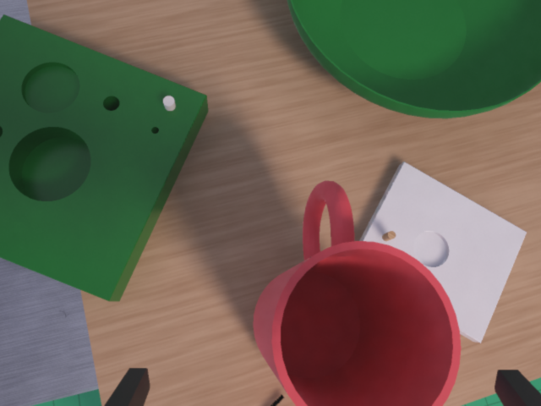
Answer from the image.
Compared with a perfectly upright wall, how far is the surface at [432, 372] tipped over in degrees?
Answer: 0 degrees
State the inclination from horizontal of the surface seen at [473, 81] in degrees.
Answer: 30 degrees
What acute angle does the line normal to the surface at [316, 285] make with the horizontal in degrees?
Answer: 90 degrees
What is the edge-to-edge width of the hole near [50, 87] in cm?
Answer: 3.4 cm
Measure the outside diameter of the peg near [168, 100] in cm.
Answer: 0.7 cm
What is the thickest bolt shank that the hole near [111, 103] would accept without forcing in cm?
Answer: 1.0 cm
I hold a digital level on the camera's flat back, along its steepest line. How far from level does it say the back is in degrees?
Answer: 15 degrees
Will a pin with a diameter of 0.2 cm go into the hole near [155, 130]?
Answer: yes
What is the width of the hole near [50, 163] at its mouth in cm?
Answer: 4.6 cm
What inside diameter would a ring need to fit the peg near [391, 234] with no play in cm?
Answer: 0.5 cm
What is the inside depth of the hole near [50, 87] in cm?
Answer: 0.4 cm
